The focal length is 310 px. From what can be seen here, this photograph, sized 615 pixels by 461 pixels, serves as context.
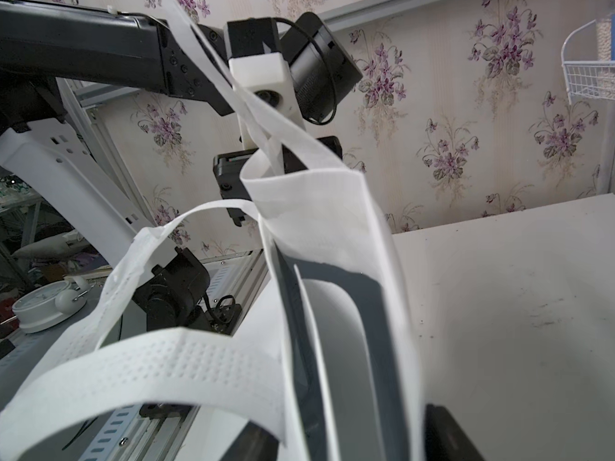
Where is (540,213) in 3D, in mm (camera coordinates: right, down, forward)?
(451, -30, 550)

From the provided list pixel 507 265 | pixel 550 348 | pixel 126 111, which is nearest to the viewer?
pixel 550 348

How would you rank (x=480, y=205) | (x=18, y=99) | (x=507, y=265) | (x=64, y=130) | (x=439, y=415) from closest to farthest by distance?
(x=439, y=415) < (x=18, y=99) < (x=64, y=130) < (x=507, y=265) < (x=480, y=205)

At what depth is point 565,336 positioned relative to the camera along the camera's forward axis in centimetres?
32.4

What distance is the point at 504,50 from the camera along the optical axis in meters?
0.529

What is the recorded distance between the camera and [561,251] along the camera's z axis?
447 mm

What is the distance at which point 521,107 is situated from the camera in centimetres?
55.8

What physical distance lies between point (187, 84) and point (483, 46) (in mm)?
515

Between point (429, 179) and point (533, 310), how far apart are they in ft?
1.126

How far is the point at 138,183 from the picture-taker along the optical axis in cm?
78.5

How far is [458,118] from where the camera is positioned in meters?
0.589

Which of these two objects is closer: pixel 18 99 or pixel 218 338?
pixel 218 338

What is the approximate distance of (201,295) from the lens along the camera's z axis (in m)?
0.465

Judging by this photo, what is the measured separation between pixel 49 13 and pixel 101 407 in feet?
1.197

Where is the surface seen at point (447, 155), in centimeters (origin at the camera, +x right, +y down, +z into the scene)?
(29.2, -14.4, 62.0)

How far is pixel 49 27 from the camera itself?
31.4cm

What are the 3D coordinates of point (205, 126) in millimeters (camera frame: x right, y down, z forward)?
(-206, -200, 693)

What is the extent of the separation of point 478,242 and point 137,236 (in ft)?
1.747

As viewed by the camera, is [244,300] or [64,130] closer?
[64,130]

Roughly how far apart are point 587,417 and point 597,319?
135 millimetres

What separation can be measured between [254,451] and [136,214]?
0.425 meters

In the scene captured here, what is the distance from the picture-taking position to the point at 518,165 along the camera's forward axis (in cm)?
59.7

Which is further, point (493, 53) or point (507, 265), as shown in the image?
point (493, 53)
